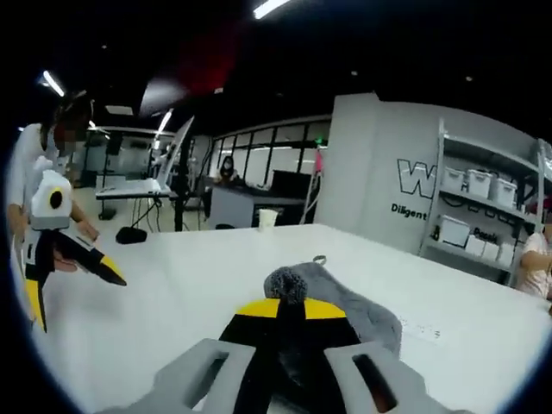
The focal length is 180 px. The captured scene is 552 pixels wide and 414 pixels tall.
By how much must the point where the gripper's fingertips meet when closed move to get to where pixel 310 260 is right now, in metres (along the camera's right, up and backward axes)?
(0.063, -0.081, -0.405)

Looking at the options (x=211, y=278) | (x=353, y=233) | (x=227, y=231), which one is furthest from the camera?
(x=353, y=233)

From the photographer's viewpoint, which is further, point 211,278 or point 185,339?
point 211,278

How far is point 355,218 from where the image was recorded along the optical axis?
2.455m

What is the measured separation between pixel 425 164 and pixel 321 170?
5.087 ft

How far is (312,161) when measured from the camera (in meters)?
3.671

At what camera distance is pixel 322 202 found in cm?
275.1

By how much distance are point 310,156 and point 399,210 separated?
2202mm

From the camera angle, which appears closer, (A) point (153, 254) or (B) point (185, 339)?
(B) point (185, 339)

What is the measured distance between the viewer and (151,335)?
0.151m

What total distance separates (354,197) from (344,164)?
0.505m

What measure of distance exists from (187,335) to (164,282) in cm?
13.9

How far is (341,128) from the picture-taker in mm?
2514

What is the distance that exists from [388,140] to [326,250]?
2.358m

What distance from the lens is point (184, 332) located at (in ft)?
0.597

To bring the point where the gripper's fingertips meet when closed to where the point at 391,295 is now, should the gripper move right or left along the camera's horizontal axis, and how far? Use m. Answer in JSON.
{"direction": "right", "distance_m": 0.249}

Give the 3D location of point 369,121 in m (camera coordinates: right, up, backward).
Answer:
(1.241, 1.376, -2.228)

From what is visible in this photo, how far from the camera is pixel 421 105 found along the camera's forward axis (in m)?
1.737

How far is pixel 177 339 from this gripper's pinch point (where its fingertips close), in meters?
0.190

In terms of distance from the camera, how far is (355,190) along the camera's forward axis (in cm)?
243.5

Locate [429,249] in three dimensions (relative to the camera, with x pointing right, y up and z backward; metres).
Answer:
(1.819, -0.443, -1.753)

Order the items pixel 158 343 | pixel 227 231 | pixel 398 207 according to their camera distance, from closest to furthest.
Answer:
1. pixel 158 343
2. pixel 227 231
3. pixel 398 207

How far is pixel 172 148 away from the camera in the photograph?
22.08 inches

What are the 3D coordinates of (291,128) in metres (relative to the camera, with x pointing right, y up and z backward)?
(0.142, 2.077, -4.035)

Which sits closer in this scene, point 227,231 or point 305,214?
point 227,231

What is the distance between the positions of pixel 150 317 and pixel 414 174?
8.945 feet

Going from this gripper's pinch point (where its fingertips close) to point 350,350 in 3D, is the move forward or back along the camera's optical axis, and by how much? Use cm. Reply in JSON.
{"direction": "back", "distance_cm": 7.3}
